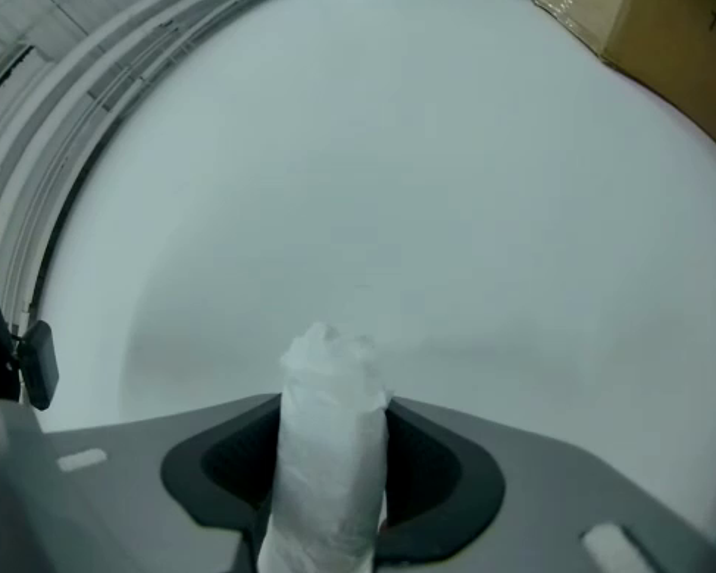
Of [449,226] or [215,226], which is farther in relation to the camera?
[215,226]

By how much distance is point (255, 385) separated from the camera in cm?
17.4

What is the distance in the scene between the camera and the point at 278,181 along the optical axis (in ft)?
0.747

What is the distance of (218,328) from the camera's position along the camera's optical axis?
0.642 ft

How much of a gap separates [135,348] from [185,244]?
0.548 feet

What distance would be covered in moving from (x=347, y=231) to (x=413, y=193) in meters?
0.069

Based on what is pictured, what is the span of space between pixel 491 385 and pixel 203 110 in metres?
0.665

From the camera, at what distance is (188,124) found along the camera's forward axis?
347 millimetres

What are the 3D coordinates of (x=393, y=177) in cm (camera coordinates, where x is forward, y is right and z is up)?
(20.0, 3.5, 10.4)

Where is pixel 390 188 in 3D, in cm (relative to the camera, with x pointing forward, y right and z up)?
(19.8, 3.1, 9.1)

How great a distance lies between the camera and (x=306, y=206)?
21.1cm

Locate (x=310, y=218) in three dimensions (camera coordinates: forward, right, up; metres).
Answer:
(0.206, -0.045, 0.067)

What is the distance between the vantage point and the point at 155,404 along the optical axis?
7.37 inches

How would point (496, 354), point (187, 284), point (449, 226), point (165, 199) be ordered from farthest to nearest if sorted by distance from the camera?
1. point (165, 199)
2. point (187, 284)
3. point (449, 226)
4. point (496, 354)

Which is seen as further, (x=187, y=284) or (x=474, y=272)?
(x=187, y=284)

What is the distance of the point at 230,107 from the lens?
1.032 ft

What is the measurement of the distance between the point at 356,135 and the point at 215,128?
0.958 ft

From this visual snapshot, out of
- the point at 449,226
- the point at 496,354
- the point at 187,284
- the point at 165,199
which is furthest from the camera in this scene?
the point at 165,199

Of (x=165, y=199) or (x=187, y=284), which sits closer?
(x=187, y=284)

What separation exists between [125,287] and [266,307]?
0.992 ft

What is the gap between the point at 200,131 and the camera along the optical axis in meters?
0.317

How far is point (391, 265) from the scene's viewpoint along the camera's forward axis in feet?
0.590

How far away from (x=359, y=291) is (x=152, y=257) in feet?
1.042
